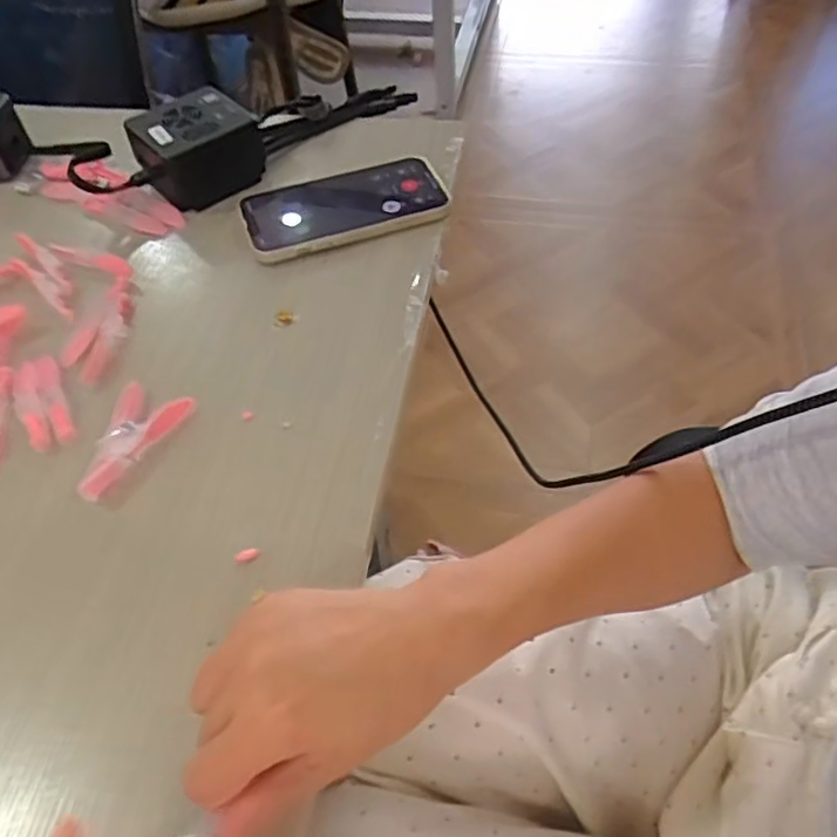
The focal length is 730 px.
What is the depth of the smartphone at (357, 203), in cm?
53.0
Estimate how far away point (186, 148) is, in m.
0.525
